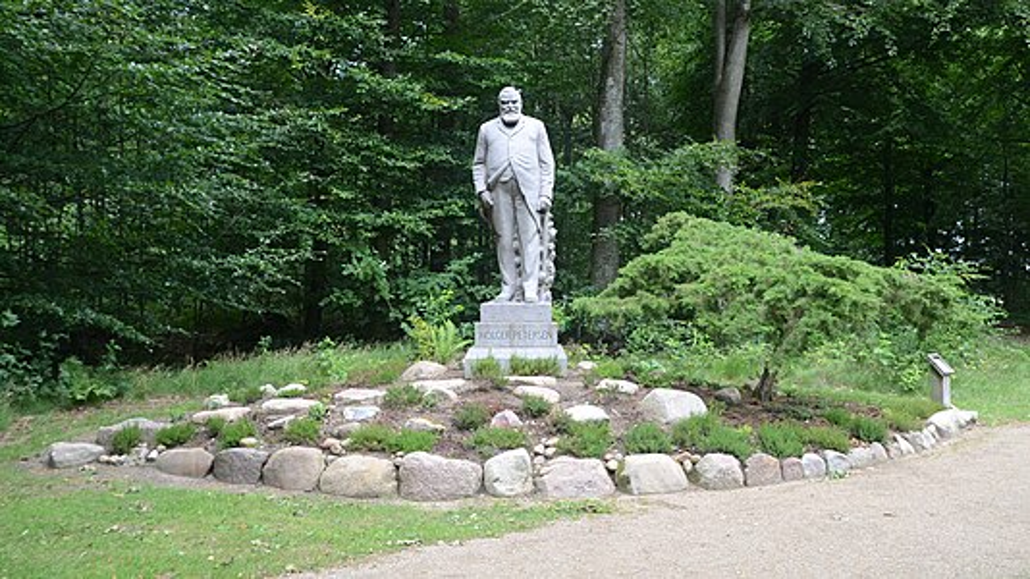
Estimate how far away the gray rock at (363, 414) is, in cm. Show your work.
Opposite edges: (342, 413), (380, 411)
True span ≈ 31.1 cm
Apparent span = √((380 − 342)² + (413 − 411)²) = 38 px
Focal length ≈ 770 px
Depth = focal length × true span / apparent span = 770 × 31.1 / 38 = 630.2 cm
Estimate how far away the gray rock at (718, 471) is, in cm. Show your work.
Opposite edges: (692, 473), (743, 473)
True span ≈ 36.9 cm
Apparent span = 743 − 692 = 51 px
Depth = focal length × true span / apparent span = 770 × 36.9 / 51 = 557.1 cm
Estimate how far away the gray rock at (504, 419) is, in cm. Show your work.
Opposite edges: (489, 422), (522, 422)
True span ≈ 25.8 cm
Apparent span = 522 − 489 = 33 px
Depth = focal length × true span / apparent span = 770 × 25.8 / 33 = 602.0 cm
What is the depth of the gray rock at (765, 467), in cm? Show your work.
Opposite edges: (743, 469), (781, 469)
True span ≈ 27.8 cm
Apparent span = 781 − 743 = 38 px
Depth = focal length × true span / apparent span = 770 × 27.8 / 38 = 563.3 cm
